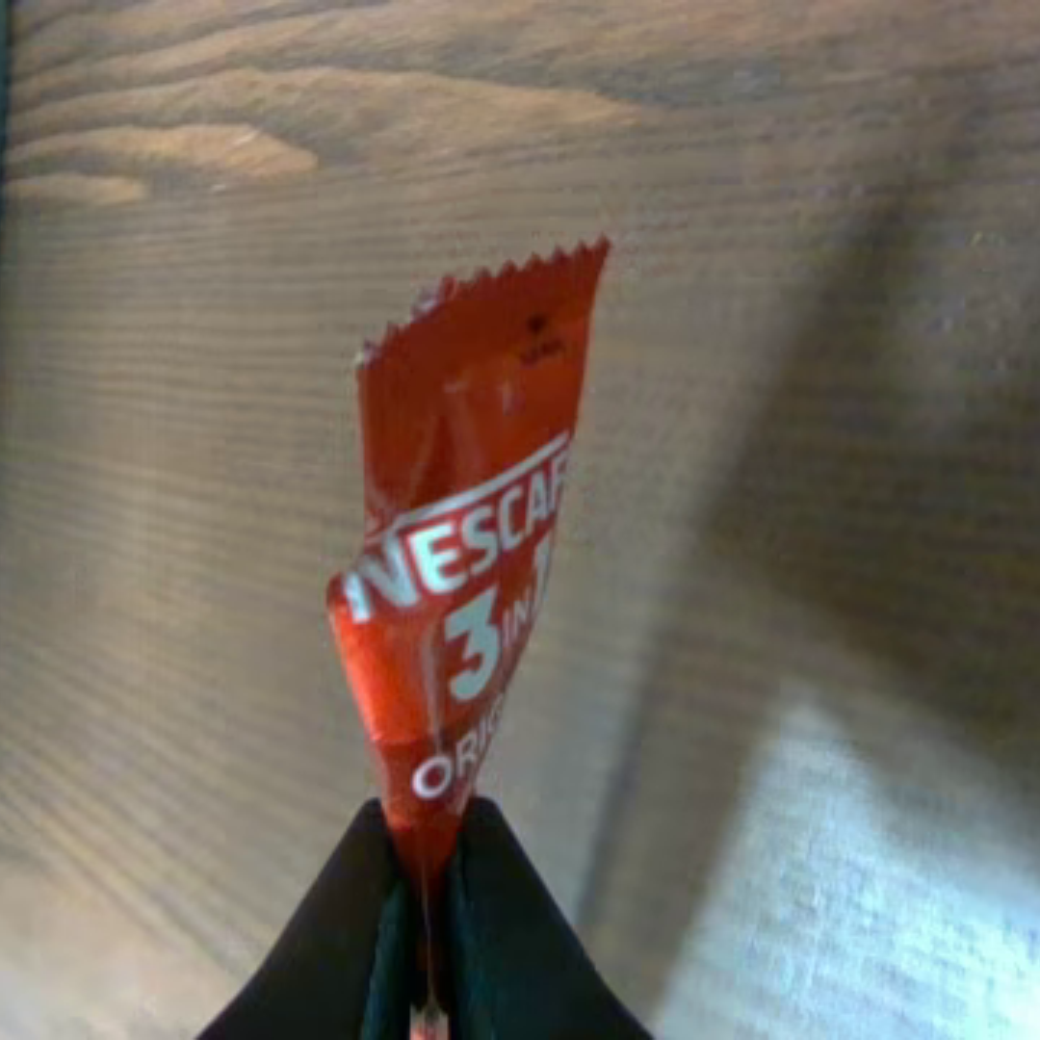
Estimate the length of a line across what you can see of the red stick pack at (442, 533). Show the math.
Physical size ≈ 4.8 cm
Edges: (391, 826), (488, 274)
Apparent size = √((488 - 391)² + (826 - 274)²) = 560 px
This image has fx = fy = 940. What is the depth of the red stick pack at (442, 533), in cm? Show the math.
Depth = focal length × physical size / apparent size = 940 × 4.8 / 560 = 8.1 cm
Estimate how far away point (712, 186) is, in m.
0.143
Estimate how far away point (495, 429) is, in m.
0.079
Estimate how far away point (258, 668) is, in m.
0.206
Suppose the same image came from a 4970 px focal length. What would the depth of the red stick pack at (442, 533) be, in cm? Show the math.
Depth = focal length × physical size / apparent size = 4970 × 4.8 / 560 = 42.6 cm
